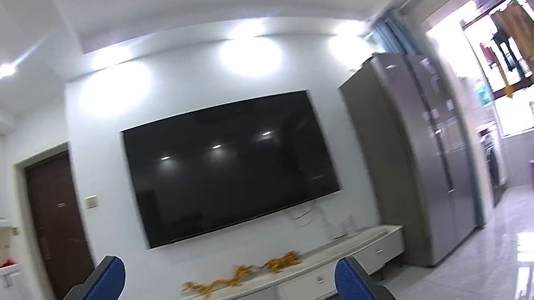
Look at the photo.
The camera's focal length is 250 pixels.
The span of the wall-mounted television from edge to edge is 3 feet.
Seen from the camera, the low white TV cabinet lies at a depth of 5 feet.
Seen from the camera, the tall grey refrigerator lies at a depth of 5 feet.
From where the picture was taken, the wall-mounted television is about 6 feet away.
